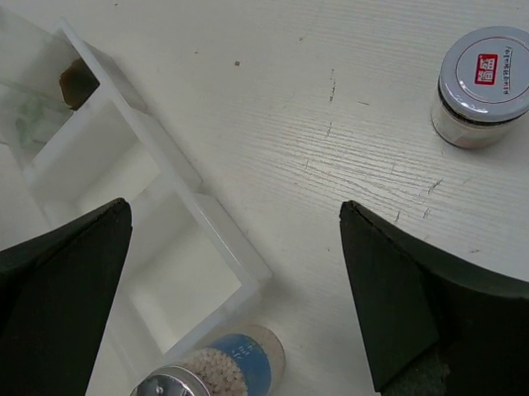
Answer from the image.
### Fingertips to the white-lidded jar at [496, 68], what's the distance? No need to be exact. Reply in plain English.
The gap is 20 cm.

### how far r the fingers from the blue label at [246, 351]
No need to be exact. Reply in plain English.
Around 20 cm, I'd say.

